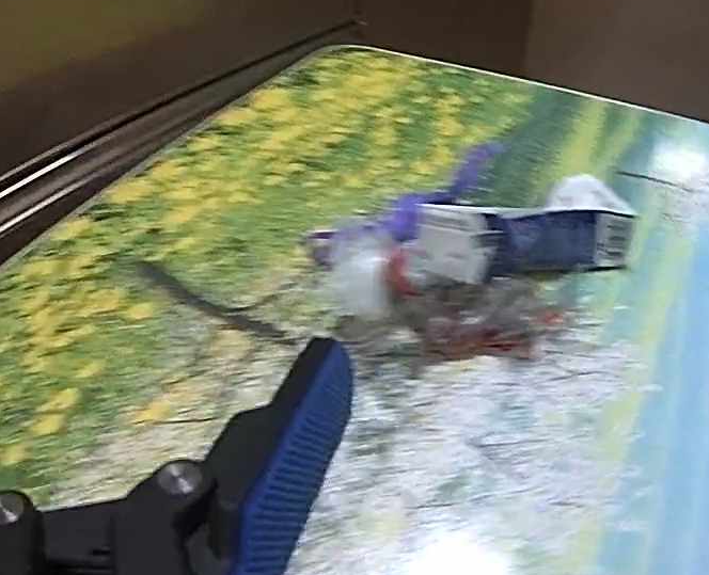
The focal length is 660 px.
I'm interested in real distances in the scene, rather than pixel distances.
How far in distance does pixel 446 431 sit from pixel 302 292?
123 millimetres

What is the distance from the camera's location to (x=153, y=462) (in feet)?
0.96

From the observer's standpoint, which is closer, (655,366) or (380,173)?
(655,366)

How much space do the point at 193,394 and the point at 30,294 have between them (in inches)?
5.63

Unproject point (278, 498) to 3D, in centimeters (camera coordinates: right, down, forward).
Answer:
(-1.2, 3.0, 9.1)

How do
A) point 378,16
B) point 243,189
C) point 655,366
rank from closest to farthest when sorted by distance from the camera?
1. point 655,366
2. point 243,189
3. point 378,16

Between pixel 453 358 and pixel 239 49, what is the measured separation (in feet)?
1.63

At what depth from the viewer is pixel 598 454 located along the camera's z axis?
0.28 metres

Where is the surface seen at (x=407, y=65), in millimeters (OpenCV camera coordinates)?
(48, -220, 626)

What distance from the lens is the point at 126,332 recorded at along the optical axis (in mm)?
358

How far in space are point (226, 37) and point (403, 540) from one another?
1.875 feet

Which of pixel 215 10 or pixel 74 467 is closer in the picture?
pixel 74 467

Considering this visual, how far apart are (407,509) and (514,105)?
0.40 m

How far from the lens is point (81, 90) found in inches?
21.66

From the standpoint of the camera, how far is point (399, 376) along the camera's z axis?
329mm

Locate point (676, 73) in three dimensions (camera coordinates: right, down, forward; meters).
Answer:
(0.637, -0.426, 1.144)

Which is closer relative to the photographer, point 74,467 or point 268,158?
point 74,467

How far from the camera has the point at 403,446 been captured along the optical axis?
0.974 ft

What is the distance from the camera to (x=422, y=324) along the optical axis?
32.5 cm

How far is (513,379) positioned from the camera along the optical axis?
12.69 inches

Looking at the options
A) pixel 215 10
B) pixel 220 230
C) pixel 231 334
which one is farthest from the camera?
pixel 215 10

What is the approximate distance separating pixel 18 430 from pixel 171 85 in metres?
0.43

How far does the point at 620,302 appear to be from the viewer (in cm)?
36.0
